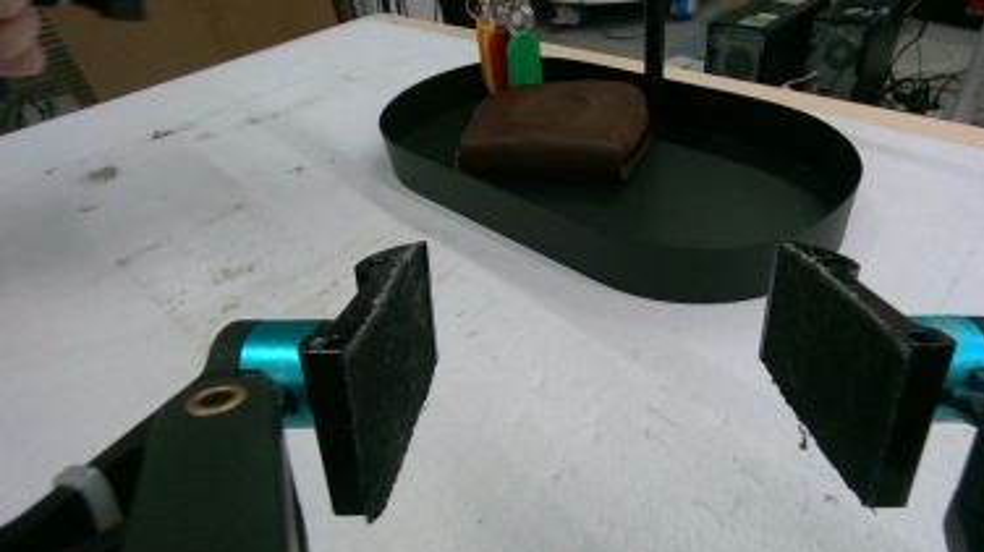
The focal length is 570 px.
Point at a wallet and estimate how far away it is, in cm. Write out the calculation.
Pixel: (556, 129)
Edge pixels: (464, 129), (647, 129)
Span in pixels = 647 − 464 = 183 px
Actual span ≈ 10.9 cm
Depth = focal length × actual span ÷ span in pixels = 570 × 10.9 ÷ 183 = 34.0 cm
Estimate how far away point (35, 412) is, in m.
0.237
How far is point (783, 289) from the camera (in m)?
0.108
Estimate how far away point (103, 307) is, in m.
0.289
